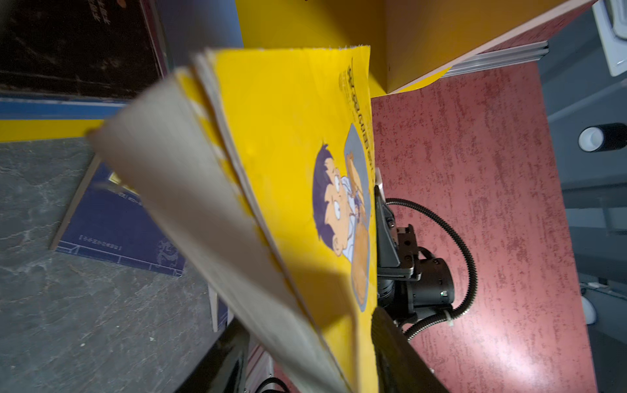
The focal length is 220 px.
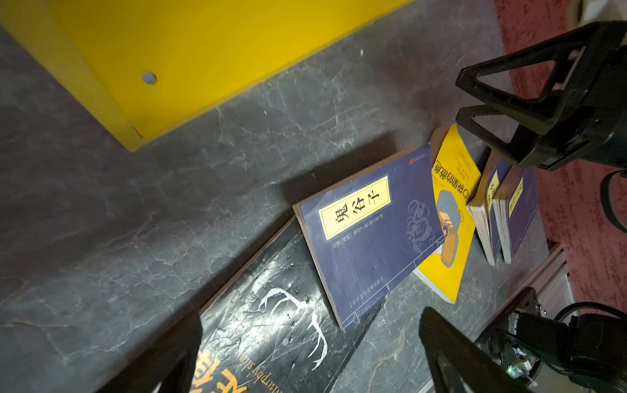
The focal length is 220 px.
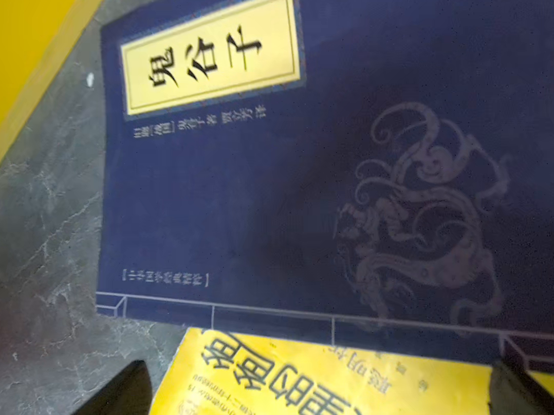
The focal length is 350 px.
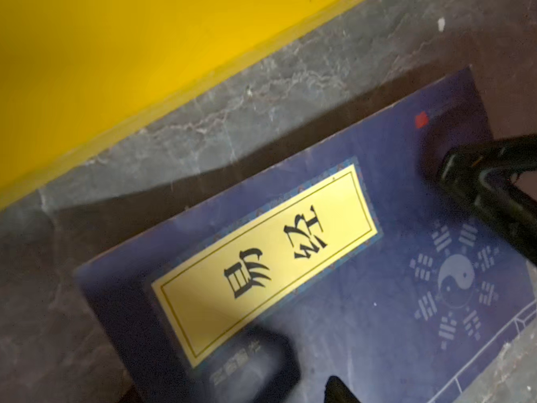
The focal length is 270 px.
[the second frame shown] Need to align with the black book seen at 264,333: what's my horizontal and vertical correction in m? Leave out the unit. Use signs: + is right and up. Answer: (-0.039, -0.101)
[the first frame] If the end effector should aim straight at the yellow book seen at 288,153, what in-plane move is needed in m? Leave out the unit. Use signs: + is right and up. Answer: (-0.006, 0.069)
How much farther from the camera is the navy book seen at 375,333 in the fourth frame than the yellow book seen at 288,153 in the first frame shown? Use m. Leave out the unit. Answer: 0.048
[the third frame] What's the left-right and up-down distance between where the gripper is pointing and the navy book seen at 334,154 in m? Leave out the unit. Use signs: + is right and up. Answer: (0.009, 0.043)
